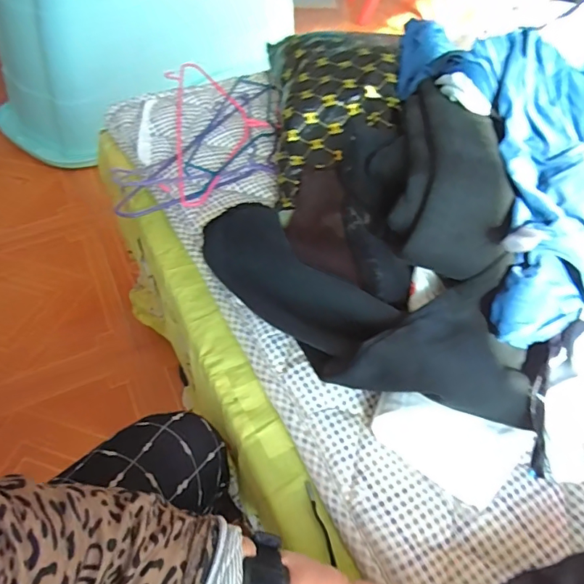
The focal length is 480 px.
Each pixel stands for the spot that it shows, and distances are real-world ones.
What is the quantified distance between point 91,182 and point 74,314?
45.9cm

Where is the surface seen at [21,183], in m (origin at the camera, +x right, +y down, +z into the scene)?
(-0.739, -0.293, 1.373)

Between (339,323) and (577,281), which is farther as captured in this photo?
(339,323)

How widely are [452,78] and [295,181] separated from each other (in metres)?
0.23

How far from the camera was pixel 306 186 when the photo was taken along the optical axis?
25.42 inches

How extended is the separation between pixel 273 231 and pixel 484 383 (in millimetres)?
276

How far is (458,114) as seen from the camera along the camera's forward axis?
1.703ft

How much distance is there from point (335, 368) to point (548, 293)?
201 millimetres

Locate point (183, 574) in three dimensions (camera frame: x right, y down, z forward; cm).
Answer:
(-6.9, 17.9, 29.8)

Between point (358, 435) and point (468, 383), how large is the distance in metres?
0.13

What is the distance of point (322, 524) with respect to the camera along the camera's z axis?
17.25 inches

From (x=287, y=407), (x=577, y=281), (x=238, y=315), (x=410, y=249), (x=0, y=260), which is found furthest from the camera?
(x=0, y=260)

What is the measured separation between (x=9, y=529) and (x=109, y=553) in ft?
0.20

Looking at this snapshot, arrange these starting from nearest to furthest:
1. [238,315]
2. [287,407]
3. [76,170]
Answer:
[287,407], [238,315], [76,170]

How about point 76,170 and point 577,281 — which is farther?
point 76,170

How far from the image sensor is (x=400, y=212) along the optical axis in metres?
0.45

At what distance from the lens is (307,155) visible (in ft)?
2.22

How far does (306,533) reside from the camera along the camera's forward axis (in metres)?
0.43

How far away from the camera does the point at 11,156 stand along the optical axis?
146.6 centimetres

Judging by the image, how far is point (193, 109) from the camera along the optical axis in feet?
2.86

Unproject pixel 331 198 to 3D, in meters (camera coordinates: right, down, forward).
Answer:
(0.049, -0.113, 0.593)

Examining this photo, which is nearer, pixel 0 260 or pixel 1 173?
pixel 0 260

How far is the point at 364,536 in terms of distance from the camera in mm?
418
